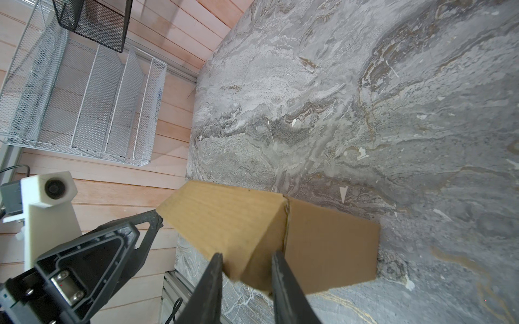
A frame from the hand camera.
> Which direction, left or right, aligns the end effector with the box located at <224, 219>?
Confirmed: left.
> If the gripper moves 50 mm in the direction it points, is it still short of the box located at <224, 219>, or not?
no
